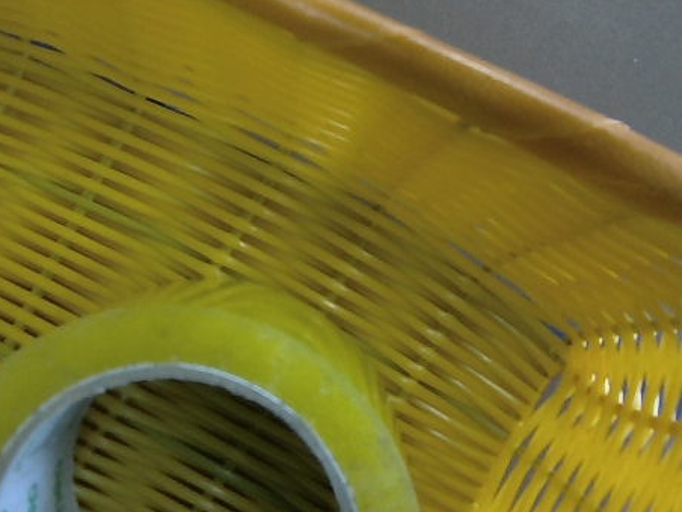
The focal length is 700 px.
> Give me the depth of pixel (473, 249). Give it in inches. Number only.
7.4
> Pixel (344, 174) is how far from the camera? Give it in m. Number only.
0.189
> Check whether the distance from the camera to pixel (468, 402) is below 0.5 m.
Yes.
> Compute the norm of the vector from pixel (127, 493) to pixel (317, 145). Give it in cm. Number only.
11.1
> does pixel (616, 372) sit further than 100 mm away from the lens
Yes.
